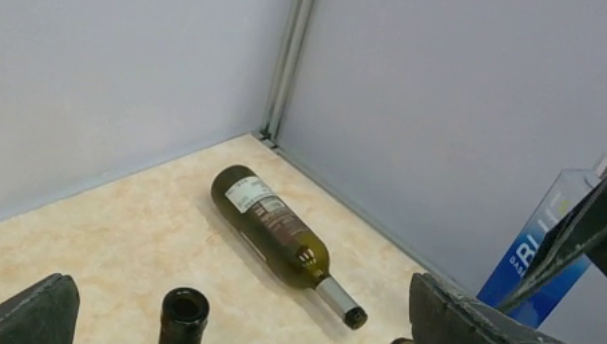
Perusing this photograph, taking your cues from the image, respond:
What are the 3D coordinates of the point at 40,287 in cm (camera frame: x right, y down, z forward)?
(-5.9, 2.6, 12.2)

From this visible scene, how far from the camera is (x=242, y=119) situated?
1052 mm

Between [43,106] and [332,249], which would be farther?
[332,249]

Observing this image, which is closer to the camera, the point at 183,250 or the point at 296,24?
the point at 183,250

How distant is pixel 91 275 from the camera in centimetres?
70.5

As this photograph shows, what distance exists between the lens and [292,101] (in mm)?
1073

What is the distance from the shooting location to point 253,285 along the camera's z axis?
766mm

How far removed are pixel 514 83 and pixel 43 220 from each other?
65.6 cm

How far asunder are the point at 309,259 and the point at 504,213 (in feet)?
0.995

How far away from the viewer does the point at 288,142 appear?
1110mm

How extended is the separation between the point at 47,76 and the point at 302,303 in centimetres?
43.7

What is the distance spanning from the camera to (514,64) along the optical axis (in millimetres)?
791

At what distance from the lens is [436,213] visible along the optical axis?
93.4cm

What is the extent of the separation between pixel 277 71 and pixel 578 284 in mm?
582

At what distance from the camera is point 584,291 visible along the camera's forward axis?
2.692 feet

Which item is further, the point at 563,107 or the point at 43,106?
the point at 563,107

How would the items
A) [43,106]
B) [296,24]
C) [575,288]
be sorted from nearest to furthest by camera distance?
[43,106] < [575,288] < [296,24]

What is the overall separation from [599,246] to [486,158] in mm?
519

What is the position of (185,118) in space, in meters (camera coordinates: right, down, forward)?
(-0.195, -0.087, 0.934)

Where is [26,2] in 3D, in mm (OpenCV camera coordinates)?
(-310, -190, 625)

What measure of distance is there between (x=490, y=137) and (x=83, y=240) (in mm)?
578

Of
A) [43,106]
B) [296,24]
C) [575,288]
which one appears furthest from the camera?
[296,24]

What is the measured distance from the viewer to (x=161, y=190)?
0.868 metres
